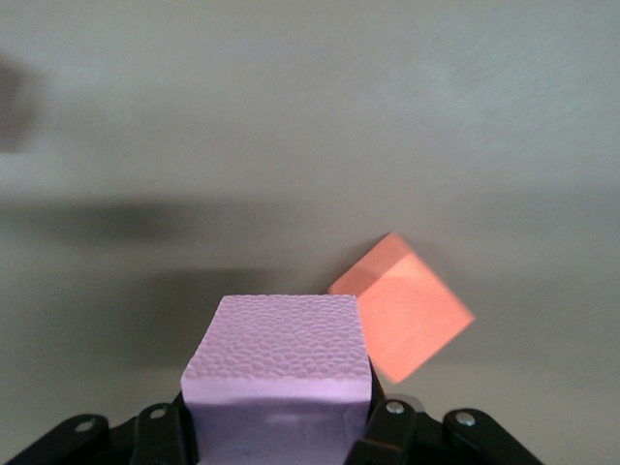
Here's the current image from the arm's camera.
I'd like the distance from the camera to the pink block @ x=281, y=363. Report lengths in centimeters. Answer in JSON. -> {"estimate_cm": 12.3}
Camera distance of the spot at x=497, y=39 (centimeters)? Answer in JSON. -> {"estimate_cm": 23.9}
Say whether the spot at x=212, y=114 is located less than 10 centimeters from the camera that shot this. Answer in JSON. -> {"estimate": false}
